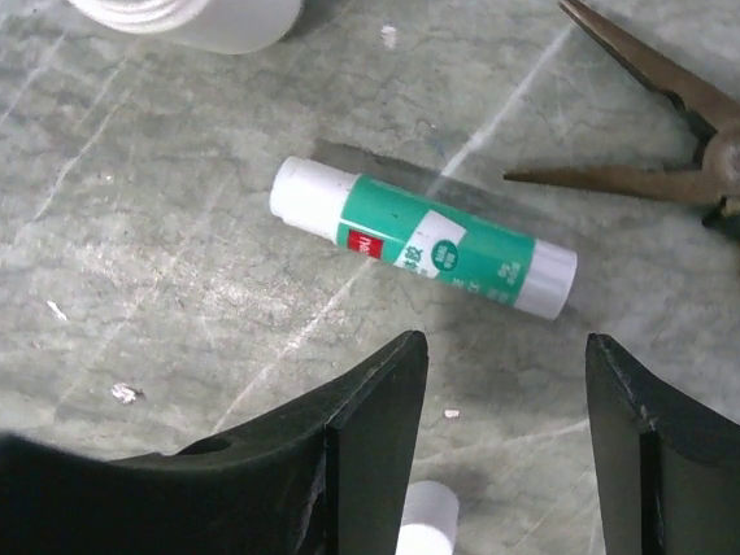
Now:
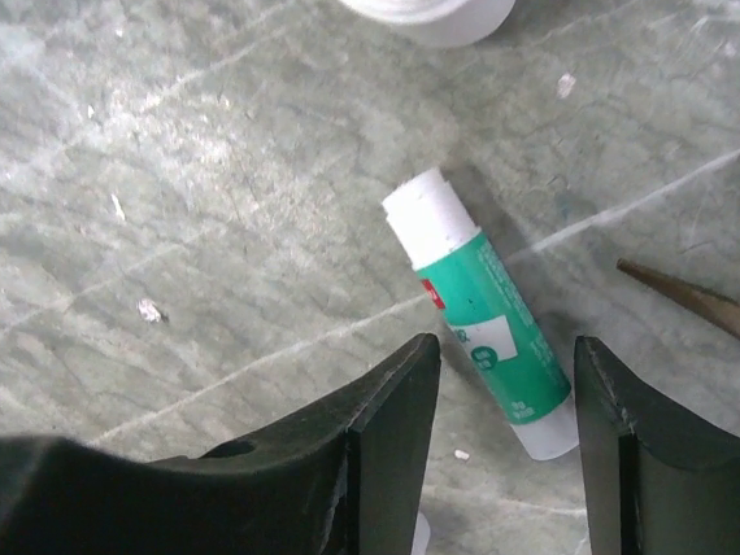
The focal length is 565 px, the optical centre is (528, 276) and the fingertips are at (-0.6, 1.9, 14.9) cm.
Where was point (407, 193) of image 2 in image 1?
[280, 178]
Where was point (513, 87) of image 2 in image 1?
[344, 58]
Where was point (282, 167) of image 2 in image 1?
[180, 215]
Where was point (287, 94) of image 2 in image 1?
[156, 147]
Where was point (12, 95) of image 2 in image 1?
out of view
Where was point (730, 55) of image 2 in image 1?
out of view
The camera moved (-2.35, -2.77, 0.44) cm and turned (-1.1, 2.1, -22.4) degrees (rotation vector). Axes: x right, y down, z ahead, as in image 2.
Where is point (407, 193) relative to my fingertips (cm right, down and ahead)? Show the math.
Same point in image 1: (280, 178)
Lens distortion: small
Corrected for the turn = (280, 178) rotated by (1.1, -2.1, 22.4) degrees = (314, 72)
Disparity in y = 72 - 193 = -121 px
Pixels from centre = 72 - 276 = -204 px
Depth = (focal length · move down - pixels from centre · move ahead) / disparity = (565 · (-2.77) - (-204) · 0.44) / (-121) = (-1565.05 - (-89.76)) / (-121) = -1475.29 / (-121) = 12.2 cm
Right of the camera = (x - centre x) · depth / focal length = (407 - 528) · 12.2 / 565 = -2.6 cm
Down from the camera = (y - centre y) · depth / focal length = (193 - 276) · 12.2 / 565 = -1.8 cm
Offset = (right, down, depth) - fingertips = (-2.6, -1.8, 12.2) - (-0.6, 1.9, 14.9) = (-2.0, -3.7, -2.7) cm
Between the fingers? no
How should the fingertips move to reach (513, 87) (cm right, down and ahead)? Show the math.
Same point in image 1: (344, 58)
Lens distortion: small
Corrected for the turn = (344, 58) rotated by (1.1, -2.1, 22.4) degrees = (421, -15)
Disparity in y = -15 - 87 = -102 px
Pixels from centre = -15 - 276 = -291 px
Depth = (focal length · move down - pixels from centre · move ahead) / disparity = (565 · (-2.77) - (-291) · 0.44) / (-102) = (-1565.05 - (-128.04)) / (-102) = -1437.01 / (-102) = 14.1 cm
Right of the camera = (x - centre x) · depth / focal length = (513 - 528) · 14.1 / 565 = -0.4 cm
Down from the camera = (y - centre y) · depth / focal length = (87 - 276) · 14.1 / 565 = -4.7 cm
Offset = (right, down, depth) - fingertips = (-0.4, -4.7, 14.1) - (-0.6, 1.9, 14.9) = (0.2, -6.6, -0.8) cm
Between the fingers? no
